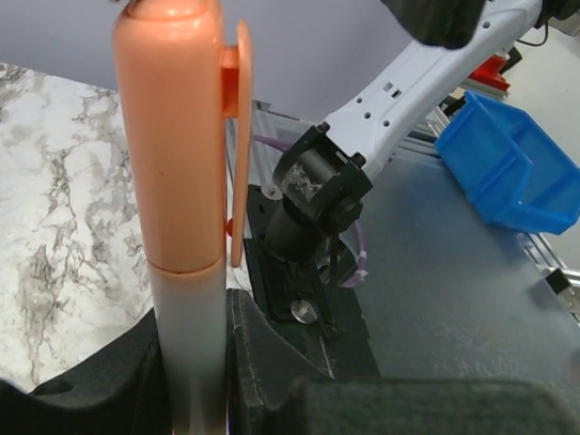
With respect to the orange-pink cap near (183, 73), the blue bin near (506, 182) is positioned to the right in the frame.
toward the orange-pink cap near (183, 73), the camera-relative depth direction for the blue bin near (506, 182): closer
